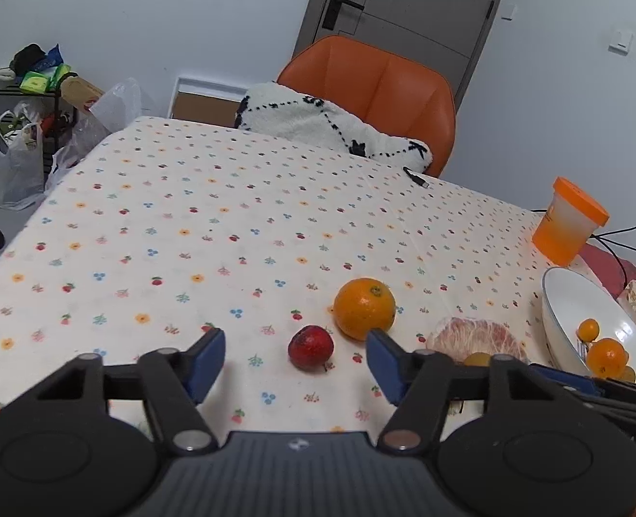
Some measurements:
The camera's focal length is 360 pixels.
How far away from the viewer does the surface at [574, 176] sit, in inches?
38.1 inches
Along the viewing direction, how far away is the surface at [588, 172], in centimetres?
90.9 centimetres
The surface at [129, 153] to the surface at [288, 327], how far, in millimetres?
244 millimetres
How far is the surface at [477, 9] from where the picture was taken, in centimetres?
132.1 centimetres
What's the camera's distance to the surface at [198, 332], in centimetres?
18.5 centimetres
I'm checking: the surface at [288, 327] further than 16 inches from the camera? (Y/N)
N
